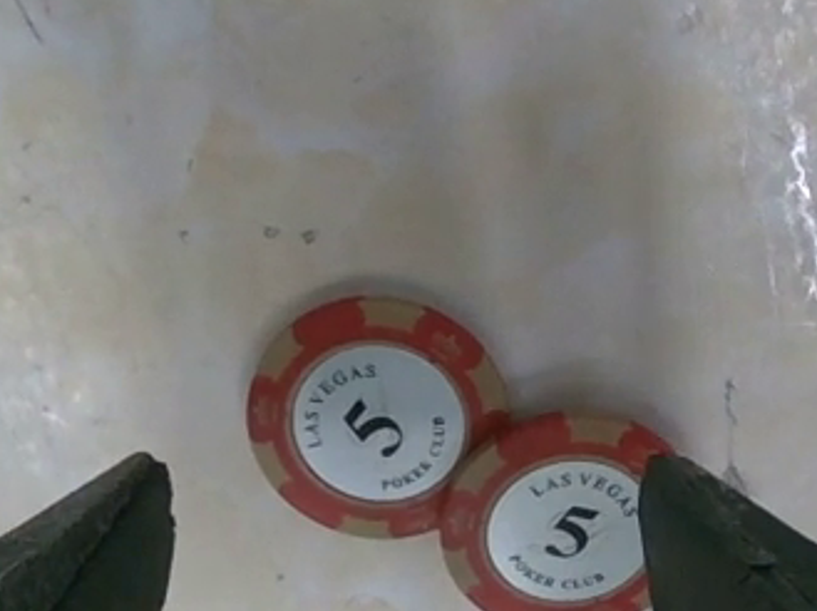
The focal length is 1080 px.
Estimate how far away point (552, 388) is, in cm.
16.2
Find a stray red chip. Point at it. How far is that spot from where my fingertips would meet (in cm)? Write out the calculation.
Where the fingertips would meet: pixel (412, 473), depth ≈ 14.9 cm
Stray red chip: pixel (376, 391), depth ≈ 16.2 cm
Forward = object depth - fingertip depth = 16.2 - 14.9 = 1.3 cm
Right of the fingertips ≈ -0.6 cm
Down from the fingertips ≈ -1.1 cm
Total distance = √(forward² + right² + down²) = √(1.3² + (-0.6)² + (-1.1)²) = 1.8 cm
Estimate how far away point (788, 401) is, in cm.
16.1
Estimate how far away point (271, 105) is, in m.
0.149
